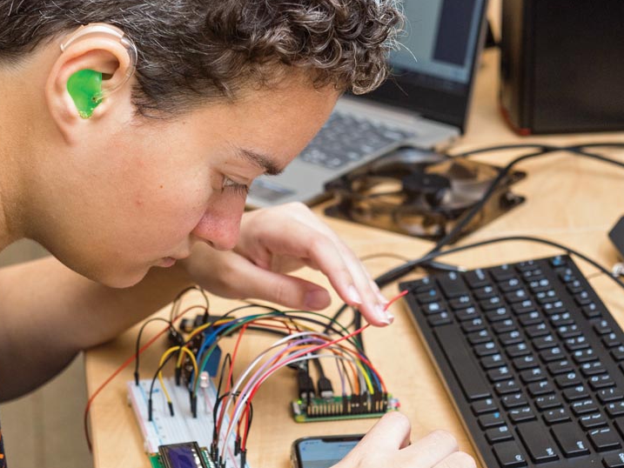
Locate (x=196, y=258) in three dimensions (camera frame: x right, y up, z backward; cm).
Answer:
(-10, -2, -104)

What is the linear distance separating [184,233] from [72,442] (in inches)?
53.9

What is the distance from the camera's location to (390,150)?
1366mm

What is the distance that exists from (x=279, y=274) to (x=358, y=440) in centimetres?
21

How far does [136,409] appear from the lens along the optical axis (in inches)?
36.7

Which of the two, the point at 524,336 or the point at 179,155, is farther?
the point at 524,336

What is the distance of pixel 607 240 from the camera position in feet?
3.84

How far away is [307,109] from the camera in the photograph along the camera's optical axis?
837mm

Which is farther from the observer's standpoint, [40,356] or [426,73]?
[426,73]

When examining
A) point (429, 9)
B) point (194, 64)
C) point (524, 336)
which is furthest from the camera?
point (429, 9)

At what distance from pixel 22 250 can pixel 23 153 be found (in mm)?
1873

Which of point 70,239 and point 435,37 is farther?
point 435,37

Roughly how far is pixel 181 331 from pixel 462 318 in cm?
25

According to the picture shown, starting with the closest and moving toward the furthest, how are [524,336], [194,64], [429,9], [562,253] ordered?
[194,64] → [524,336] → [562,253] → [429,9]

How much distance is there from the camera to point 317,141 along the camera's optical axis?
1386 millimetres

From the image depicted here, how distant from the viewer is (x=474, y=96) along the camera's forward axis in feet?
5.03

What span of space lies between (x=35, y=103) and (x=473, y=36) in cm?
71

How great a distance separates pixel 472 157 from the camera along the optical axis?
4.52 ft

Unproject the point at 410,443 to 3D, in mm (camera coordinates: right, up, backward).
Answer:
(74, -157, -861)

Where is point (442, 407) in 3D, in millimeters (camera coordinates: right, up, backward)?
(107, -142, -940)

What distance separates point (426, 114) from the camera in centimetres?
144

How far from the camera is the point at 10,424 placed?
7.05ft

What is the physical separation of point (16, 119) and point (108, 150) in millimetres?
76
